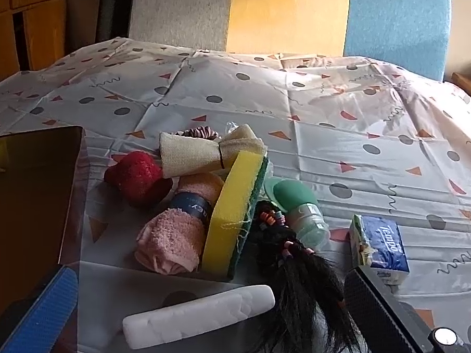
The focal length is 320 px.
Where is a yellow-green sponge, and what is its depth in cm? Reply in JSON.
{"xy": [231, 219], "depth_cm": 23.3}
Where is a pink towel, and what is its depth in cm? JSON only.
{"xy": [170, 242], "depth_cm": 25.3}
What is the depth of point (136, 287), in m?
0.253
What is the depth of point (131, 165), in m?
0.347
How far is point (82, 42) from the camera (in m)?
1.433
